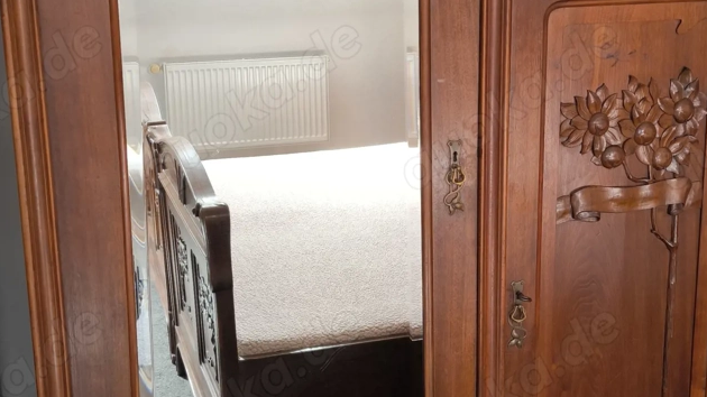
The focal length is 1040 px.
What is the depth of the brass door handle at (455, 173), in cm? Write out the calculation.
Edge pixels: (456, 141), (453, 214)
Real size ≈ 11.7 cm
Size in the image = √((456 − 453)² + (214 − 141)²) = 73 px
Depth = focal length × real size ÷ size in the image = 1040 × 11.7 ÷ 73 = 166.7 cm
